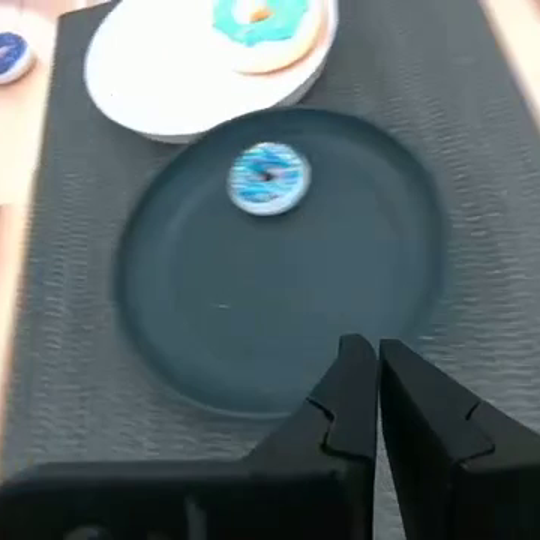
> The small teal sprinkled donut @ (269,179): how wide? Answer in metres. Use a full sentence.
The real width of the small teal sprinkled donut @ (269,179) is roughly 0.051 m.
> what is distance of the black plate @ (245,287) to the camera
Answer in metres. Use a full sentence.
The z-distance from the camera to the black plate @ (245,287) is 0.288 m.
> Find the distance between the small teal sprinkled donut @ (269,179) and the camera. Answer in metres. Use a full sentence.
As far as I can tell, the small teal sprinkled donut @ (269,179) is 0.302 m from the camera.
